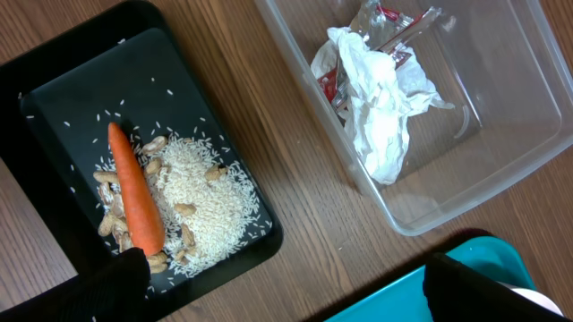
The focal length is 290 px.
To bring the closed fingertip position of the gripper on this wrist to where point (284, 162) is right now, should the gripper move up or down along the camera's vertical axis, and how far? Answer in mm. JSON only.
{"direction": "up", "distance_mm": 34}

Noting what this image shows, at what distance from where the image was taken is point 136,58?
11.60 inches

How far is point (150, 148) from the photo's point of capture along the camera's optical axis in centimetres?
29.6

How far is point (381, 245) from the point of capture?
1.078 feet

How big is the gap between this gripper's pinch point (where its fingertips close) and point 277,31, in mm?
198

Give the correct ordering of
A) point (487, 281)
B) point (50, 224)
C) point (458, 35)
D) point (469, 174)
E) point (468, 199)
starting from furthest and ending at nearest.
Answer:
point (469, 174), point (458, 35), point (50, 224), point (468, 199), point (487, 281)

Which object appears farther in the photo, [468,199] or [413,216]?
[413,216]

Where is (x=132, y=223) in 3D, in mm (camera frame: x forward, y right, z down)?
(278, -148, 59)

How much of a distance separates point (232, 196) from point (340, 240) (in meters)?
0.13

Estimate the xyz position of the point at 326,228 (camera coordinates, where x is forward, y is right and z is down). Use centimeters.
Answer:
(32.3, 4.4, 7.4)

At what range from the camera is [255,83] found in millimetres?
308

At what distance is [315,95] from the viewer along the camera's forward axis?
0.751 ft

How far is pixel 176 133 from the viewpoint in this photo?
301mm

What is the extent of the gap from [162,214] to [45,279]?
14.4 cm

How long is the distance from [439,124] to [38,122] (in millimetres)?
425

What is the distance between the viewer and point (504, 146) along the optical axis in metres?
0.33

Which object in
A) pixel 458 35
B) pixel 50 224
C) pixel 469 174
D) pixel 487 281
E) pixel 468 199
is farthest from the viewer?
pixel 469 174

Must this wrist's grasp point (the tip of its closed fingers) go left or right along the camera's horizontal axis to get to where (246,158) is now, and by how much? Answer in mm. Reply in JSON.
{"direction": "left", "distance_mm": 42}

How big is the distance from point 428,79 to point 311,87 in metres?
0.17

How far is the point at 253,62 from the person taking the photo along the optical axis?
12.05 inches

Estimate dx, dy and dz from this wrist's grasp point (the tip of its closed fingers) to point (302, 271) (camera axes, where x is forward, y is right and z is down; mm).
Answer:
(228, 18, 88)

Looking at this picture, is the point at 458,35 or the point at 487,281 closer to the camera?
the point at 487,281

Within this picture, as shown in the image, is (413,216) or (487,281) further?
(413,216)

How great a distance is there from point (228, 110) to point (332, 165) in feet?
0.41

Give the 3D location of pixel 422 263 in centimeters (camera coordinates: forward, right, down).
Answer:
(33.3, 15.6, 11.7)

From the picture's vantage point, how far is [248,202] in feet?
1.01

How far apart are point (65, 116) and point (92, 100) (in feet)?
0.10
